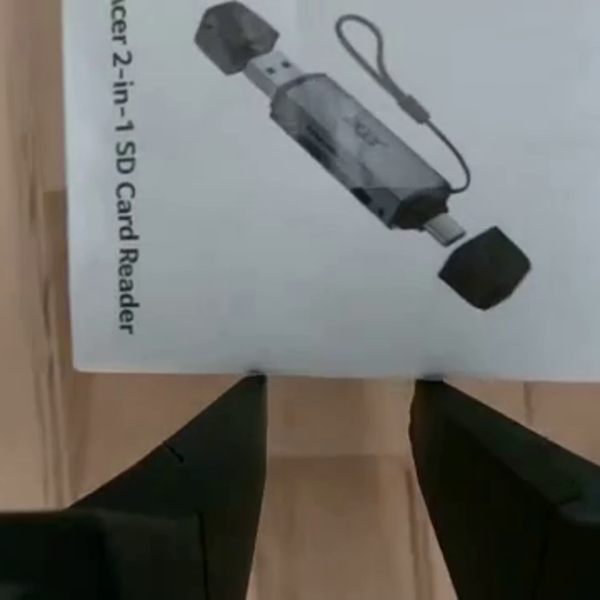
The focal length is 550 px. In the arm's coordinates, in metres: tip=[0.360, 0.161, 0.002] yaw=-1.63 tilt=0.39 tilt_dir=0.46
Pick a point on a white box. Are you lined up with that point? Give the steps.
White box: at (277, 285)
Spot straight below the gripper: (348, 389)
Offset right in the image ~ -0.012 m
Offset up in the image ~ 0.021 m
Image right, in the arm's axes = (cos(yaw), sin(yaw)) = (cos(-1.63), sin(-1.63)) = (-0.059, -0.998)
Image up, in the arm's axes = (-sin(yaw), cos(yaw)) = (0.998, -0.059)
Move = offset right * image right + offset up * image up = -0.012 * (-0.059, -0.998) + 0.021 * (0.998, -0.059) = (0.022, 0.011) m
Target = tip + move = (0.360, 0.161) + (0.022, 0.011) = (0.382, 0.172) m
Distance to move = sqrt(0.022**2 + 0.011**2) = 0.025 m
Lined up (within 0.02 m)? 0.025 >= 0.02, so no
